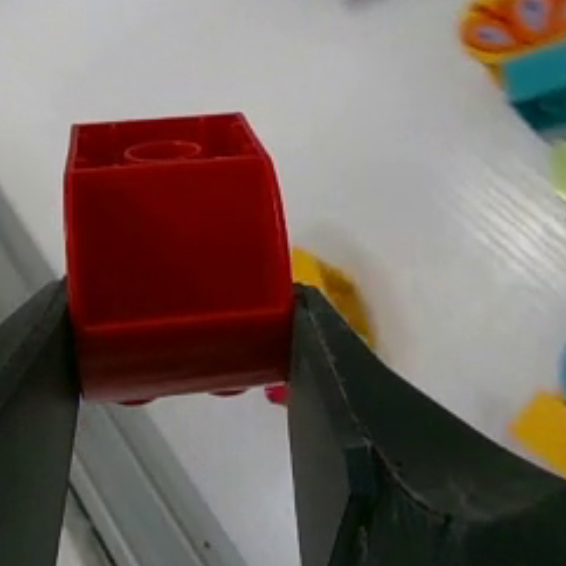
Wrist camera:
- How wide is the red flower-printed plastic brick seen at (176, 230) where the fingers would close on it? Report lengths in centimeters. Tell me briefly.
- Width-wise, the red flower-printed plastic brick seen at (176, 230) comes in at 3.1 centimeters.
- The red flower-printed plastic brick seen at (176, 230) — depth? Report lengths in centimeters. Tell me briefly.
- The depth of the red flower-printed plastic brick seen at (176, 230) is 13.4 centimeters.
